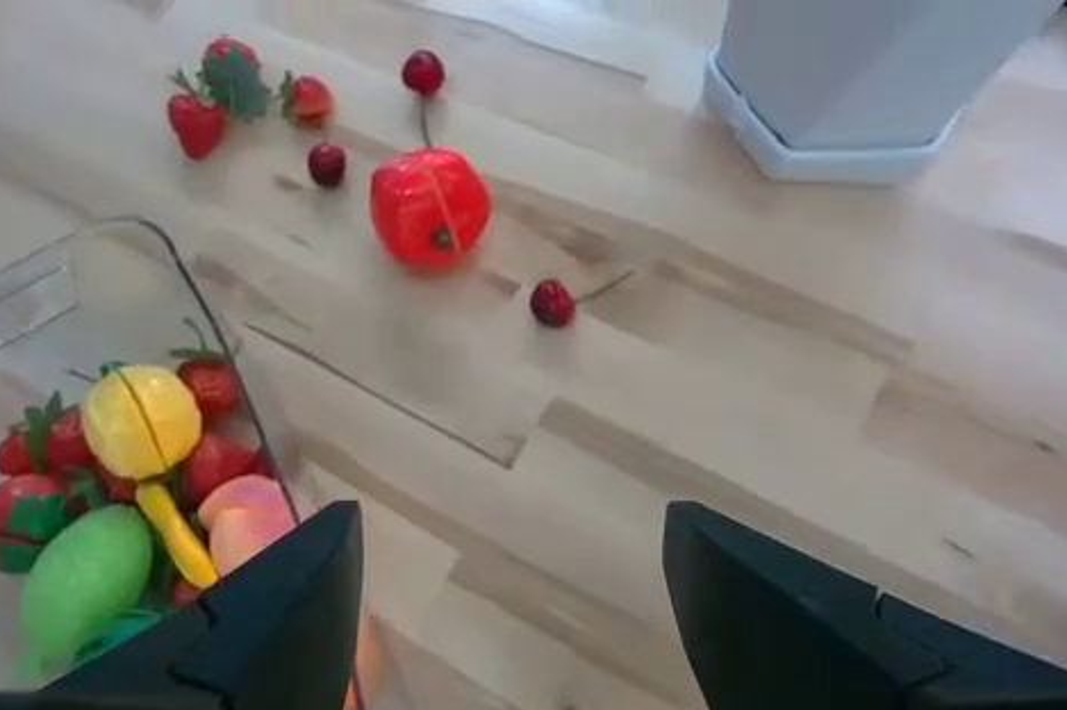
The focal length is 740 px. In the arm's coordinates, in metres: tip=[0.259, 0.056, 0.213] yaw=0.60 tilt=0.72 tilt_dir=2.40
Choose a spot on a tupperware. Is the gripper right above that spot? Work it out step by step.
Tupperware: pixel (171, 240)
Going straight down, the gripper lands at: (590, 617)
Error right in the image ≈ -0.227 m
Error up in the image ≈ 0.211 m
Image right, in the arm's axes = (cos(yaw), sin(yaw)) = (cos(0.60), sin(0.60)) = (0.825, 0.565)
Image up, in the arm's axes = (-sin(yaw), cos(yaw)) = (-0.565, 0.825)
Move = error right × image right + error up × image up = -0.227 × (0.825, 0.565) + 0.211 × (-0.565, 0.825) = (-0.306, 0.046) m
Target = tip + move = (0.259, 0.056) + (-0.306, 0.046) = (-0.047, 0.102) m
Length of the move = √((-0.306)² + 0.046²) = 0.309 m
Lined up (within 0.02 m)? 0.309 ≥ 0.02, so no
